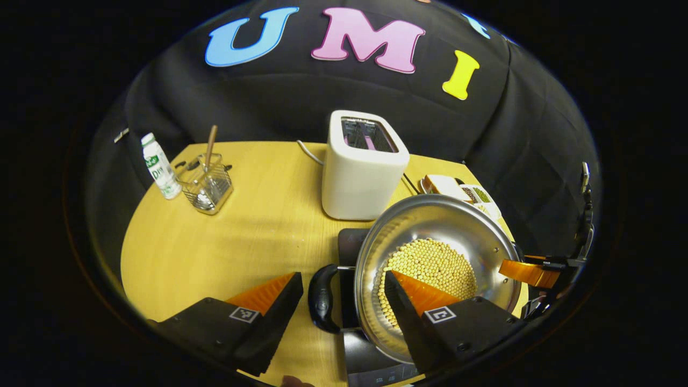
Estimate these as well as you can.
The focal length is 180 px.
**Compute the depth of the induction cooktop at (352, 242) in camera coordinates. In millimeters, please. No need to be exact. Just the number.**
247

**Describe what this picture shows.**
A fisheye view of a wooden table with a metal pan of small yellowish round pieces, a white appliance, a wire basket and a bottle, with gripper fingers in front and colourful letters on a black cloth behind.

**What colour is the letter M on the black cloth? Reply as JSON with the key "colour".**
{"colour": "pink"}

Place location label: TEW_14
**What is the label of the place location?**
TEW_14

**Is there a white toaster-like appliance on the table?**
Yes, a white appliance with an open slot on top stands on the table.

**What's the straight distance from point (465, 98) over to the induction cooktop at (352, 242)? In millimeters, please. No need to be exact. Just the number.**
790

